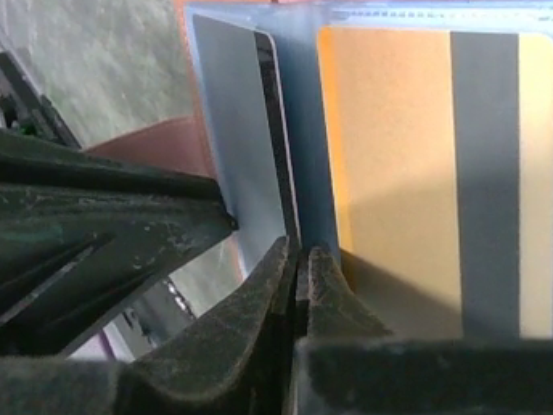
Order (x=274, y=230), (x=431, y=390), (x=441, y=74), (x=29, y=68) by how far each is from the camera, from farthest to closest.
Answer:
(x=29, y=68)
(x=274, y=230)
(x=441, y=74)
(x=431, y=390)

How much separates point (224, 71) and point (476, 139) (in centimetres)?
8.7

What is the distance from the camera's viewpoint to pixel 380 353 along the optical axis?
0.034m

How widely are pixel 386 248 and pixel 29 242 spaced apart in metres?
0.101

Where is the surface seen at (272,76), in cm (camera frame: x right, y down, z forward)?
(-0.1, -3.0, 14.3)

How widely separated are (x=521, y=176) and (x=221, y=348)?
51mm

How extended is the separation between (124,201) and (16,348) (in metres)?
0.056

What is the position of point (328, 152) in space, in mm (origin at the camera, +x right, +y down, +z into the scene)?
(12, -12, 139)

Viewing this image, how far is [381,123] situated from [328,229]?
0.126 ft

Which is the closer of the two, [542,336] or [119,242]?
[542,336]

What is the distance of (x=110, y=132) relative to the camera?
312 millimetres

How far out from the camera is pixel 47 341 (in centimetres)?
20.0

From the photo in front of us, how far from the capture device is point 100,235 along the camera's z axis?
0.604ft

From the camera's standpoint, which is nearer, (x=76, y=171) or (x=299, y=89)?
(x=299, y=89)

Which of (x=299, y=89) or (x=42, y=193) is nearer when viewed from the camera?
(x=299, y=89)

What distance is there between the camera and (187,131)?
0.220 metres

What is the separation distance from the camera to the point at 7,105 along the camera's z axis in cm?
44.8

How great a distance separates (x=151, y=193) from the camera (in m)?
0.194

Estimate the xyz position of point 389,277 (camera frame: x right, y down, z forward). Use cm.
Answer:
(2.4, 1.5, 13.4)

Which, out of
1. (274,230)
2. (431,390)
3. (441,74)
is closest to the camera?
(431,390)

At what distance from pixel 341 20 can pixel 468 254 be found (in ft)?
0.167

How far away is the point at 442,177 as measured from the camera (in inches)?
4.31

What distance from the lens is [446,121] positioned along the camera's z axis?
0.104 metres
